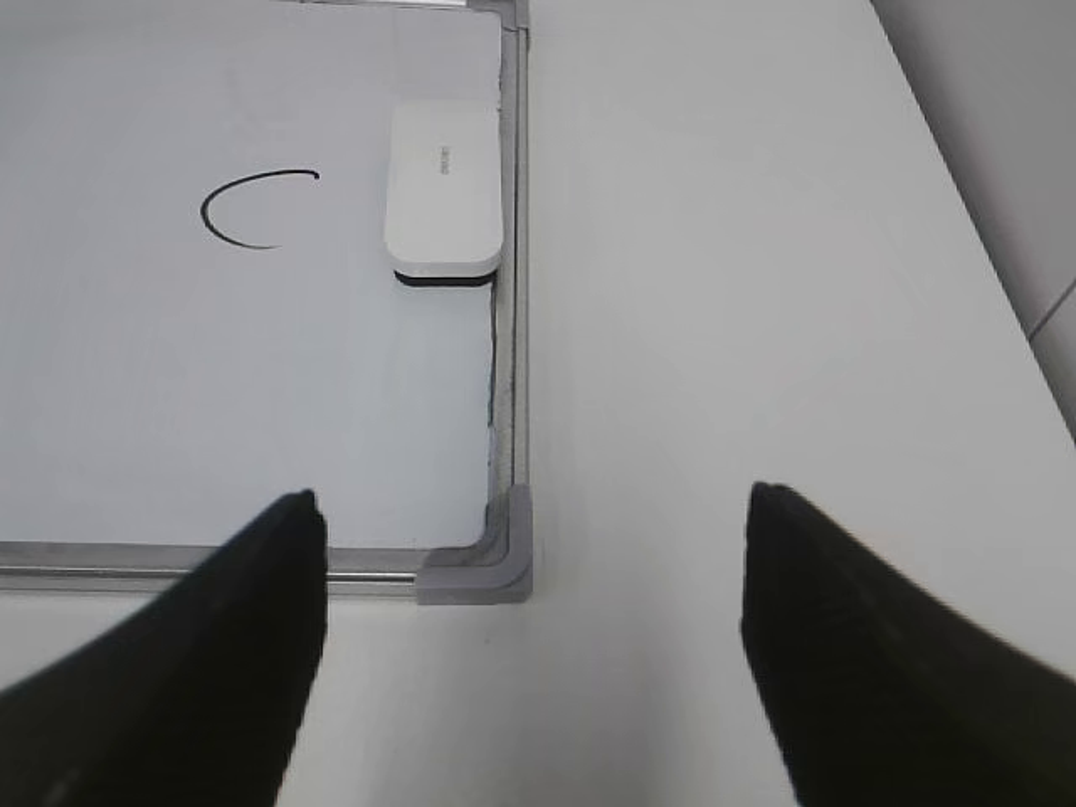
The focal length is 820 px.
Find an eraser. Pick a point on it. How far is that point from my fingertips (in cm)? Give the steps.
Where the fingertips would meet: at (534, 545), depth ≈ 12.1 cm
Eraser: at (444, 187), depth ≈ 45.4 cm
Ahead = object depth - fingertip depth = 45.4 - 12.1 = 33.3 cm
Right of the fingertips ≈ -5.2 cm
Down from the fingertips ≈ -12.7 cm
Straight-line distance = √(ahead² + right² + down²) = √(33.3² + (-5.2)² + (-12.7)²) = 36.0 cm
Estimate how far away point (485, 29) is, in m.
0.578
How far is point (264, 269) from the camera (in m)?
0.435
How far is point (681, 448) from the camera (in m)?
0.389
